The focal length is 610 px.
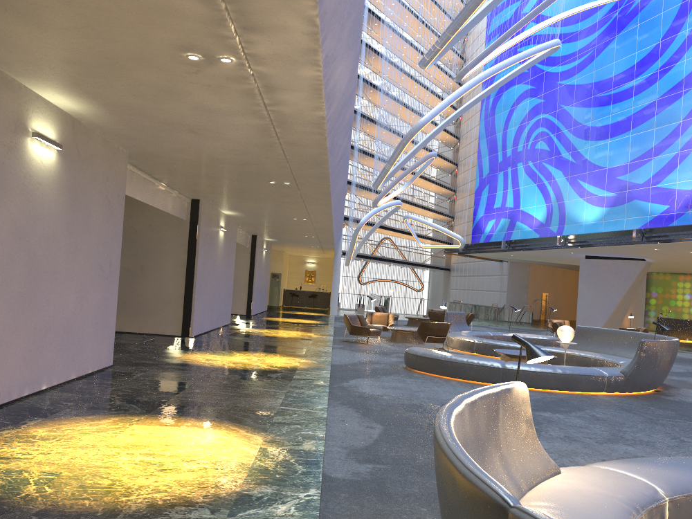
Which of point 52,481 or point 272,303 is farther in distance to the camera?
point 272,303

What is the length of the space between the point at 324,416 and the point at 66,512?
3.68 m

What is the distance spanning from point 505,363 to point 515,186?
2806 cm

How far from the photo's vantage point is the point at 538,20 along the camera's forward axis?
3615 cm

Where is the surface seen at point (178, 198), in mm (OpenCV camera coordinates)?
(-3920, -1426, 14392)

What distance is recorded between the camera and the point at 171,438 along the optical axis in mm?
5724

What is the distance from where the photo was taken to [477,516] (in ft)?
5.90

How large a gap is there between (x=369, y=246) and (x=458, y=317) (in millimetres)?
28366

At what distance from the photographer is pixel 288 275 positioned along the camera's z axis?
141 ft

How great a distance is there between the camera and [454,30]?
17.4m

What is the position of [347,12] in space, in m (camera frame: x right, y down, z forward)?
(0.01, -2.08, 5.24)

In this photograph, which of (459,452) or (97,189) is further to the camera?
(97,189)

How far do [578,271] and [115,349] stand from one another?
156 ft

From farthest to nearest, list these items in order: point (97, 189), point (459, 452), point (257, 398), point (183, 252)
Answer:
point (183, 252), point (97, 189), point (257, 398), point (459, 452)

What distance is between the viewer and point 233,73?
5815 millimetres

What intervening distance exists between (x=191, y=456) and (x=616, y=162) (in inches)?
1115

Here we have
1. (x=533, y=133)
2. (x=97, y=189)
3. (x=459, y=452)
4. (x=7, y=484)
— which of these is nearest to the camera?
(x=459, y=452)

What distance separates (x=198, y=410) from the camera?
6986 millimetres

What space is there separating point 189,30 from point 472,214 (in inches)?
2035

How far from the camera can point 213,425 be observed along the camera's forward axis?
6.32m

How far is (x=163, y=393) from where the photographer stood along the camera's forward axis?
786 centimetres

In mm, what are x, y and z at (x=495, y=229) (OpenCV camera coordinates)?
(9380, -1885, 38645)

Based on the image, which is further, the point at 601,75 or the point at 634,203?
the point at 601,75
